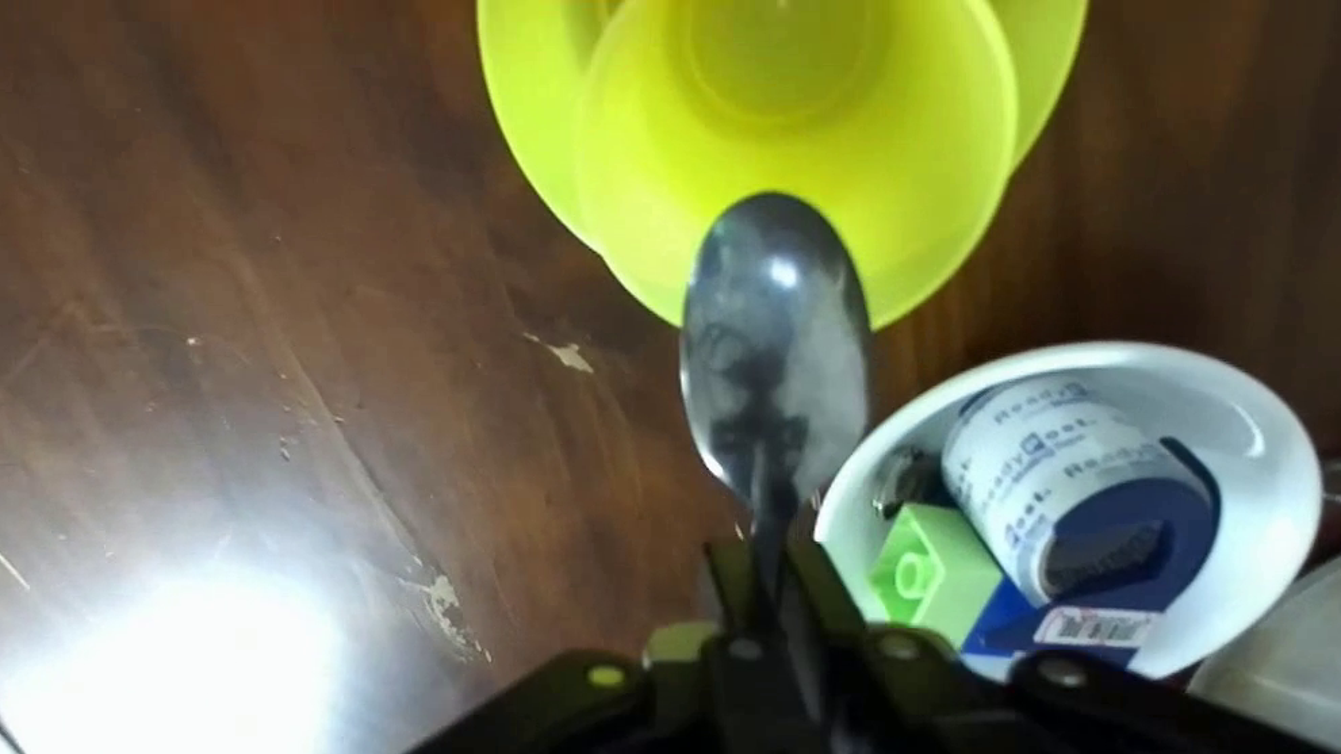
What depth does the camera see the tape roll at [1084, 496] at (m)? I'd say 0.243 m.
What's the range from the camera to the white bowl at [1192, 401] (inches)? Looks like 10.6 in.
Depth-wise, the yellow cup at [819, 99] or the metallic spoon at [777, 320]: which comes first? I'd say the metallic spoon.
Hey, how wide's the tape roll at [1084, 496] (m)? 0.052 m or so.
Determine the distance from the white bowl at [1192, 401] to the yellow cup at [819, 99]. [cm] About 13.1 cm apart.
